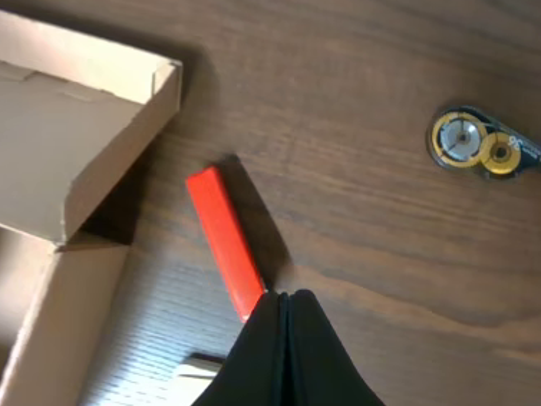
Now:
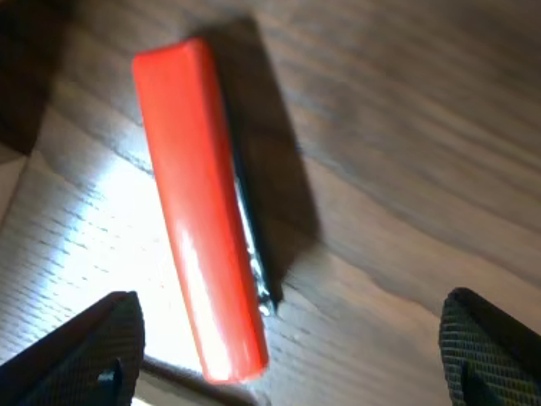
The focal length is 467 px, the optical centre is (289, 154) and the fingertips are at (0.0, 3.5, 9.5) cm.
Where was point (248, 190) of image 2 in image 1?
[247, 237]
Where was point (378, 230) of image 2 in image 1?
[315, 244]
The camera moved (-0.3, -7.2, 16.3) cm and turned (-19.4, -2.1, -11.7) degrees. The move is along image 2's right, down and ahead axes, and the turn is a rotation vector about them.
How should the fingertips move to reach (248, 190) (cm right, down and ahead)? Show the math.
Same point in image 1: (247, 237)
Lens distortion: small
Corrected for the turn = (247, 237) rotated by (19.4, 2.1, 11.7) degrees = (265, 70)
Parallax in y = 70 - 190 = -120 px
Pixels from centre = 70 - 154 = -84 px
Depth = (focal length * move down - pixels from centre * move ahead) / parallax = (467 * (-7.2) - (-84) * 16.3) / (-120) = (-3362.4 - (-1369.2)) / (-120) = -1993.2 / (-120) = 16.6 cm
Right of the camera = (x - centre x) * depth / focal length = (248 - 289) * 16.6 / 467 = -1.5 cm
Down from the camera = (y - centre y) * depth / focal length = (190 - 154) * 16.6 / 467 = 1.3 cm
From the fingertips = (right, down, depth) - fingertips = (-1.5, 1.3, 16.6) - (0.0, 3.5, 9.5) = (-1.5, -2.2, 7.1) cm
If I closed now, would that point be between the fingertips? no
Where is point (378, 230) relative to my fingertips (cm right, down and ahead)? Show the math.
Same point in image 1: (315, 244)
Lens distortion: small
Corrected for the turn = (315, 244) rotated by (19.4, 2.1, 11.7) degrees = (329, 91)
Parallax in y = 91 - 230 = -139 px
Pixels from centre = 91 - 154 = -63 px
Depth = (focal length * move down - pixels from centre * move ahead) / parallax = (467 * (-7.2) - (-63) * 16.3) / (-139) = (-3362.4 - (-1026.9)) / (-139) = -2335.5 / (-139) = 16.8 cm
Right of the camera = (x - centre x) * depth / focal length = (378 - 289) * 16.8 / 467 = 3.2 cm
Down from the camera = (y - centre y) * depth / focal length = (230 - 154) * 16.8 / 467 = 2.7 cm
From the fingertips = (right, down, depth) - fingertips = (3.2, 2.7, 16.8) - (0.0, 3.5, 9.5) = (3.2, -0.8, 7.3) cm
If I closed now, would that point be between the fingertips? no
